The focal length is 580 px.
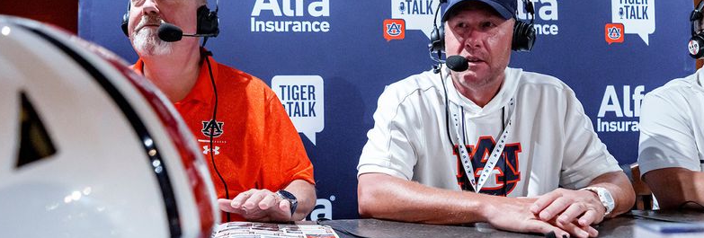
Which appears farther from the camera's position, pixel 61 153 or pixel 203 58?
pixel 203 58

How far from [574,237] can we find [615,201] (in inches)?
15.9

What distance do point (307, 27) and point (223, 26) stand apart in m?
0.34

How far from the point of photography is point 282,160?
76.1 inches

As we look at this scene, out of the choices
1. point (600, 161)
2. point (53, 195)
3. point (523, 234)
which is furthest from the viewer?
point (600, 161)

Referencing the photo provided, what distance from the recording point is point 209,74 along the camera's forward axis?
6.50 ft

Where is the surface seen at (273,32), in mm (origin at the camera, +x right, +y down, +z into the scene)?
(-323, -357, 2410)

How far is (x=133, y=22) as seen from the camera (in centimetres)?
197

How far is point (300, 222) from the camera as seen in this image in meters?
1.41

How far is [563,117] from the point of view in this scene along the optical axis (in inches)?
73.6

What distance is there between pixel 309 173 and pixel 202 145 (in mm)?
358

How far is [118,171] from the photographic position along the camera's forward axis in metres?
0.41

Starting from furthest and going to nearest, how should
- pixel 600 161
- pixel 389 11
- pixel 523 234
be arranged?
pixel 389 11 > pixel 600 161 > pixel 523 234

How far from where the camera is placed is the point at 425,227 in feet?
4.35

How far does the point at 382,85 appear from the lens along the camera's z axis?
2444mm

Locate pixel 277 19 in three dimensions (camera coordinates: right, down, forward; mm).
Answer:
(-307, -411, 2402)

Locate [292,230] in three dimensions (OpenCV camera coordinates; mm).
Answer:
(-125, 235, 1224)

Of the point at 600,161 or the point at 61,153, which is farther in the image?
the point at 600,161

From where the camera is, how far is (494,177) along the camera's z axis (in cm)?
179

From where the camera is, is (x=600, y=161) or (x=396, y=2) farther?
(x=396, y=2)

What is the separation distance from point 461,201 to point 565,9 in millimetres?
1541

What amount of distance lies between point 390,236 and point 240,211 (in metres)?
0.36

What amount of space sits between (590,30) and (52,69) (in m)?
2.54
